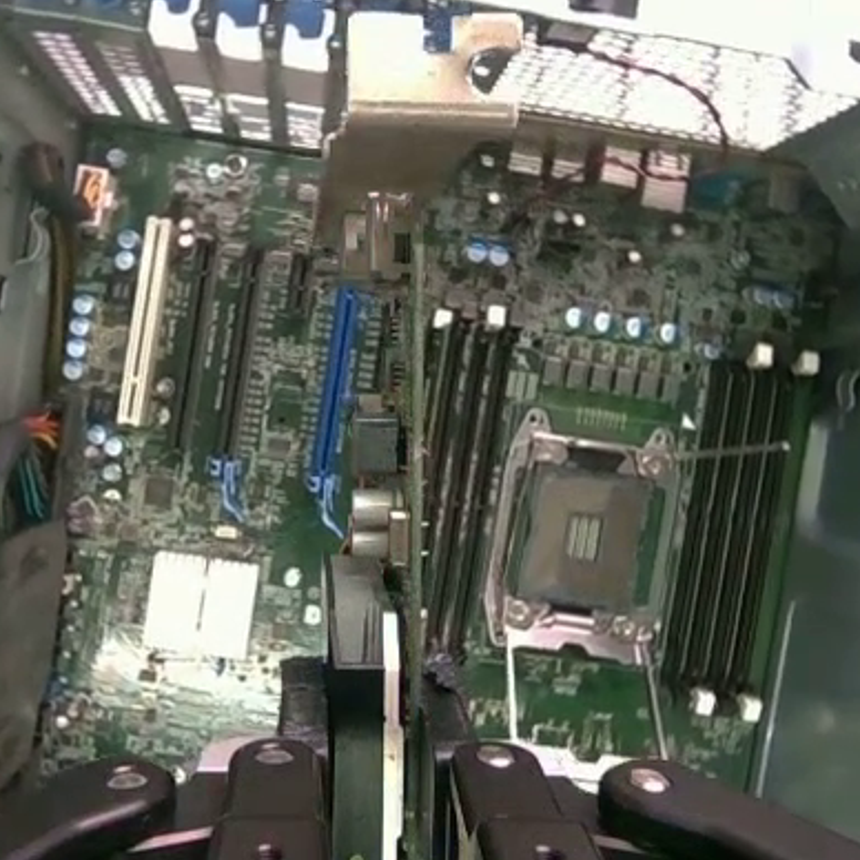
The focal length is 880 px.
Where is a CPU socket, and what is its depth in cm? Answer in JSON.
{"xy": [579, 506], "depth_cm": 37.4}
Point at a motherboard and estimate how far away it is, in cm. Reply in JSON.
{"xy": [612, 417], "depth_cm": 37.5}
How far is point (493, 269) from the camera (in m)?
0.372
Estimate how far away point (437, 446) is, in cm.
37.2
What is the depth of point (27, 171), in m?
0.305
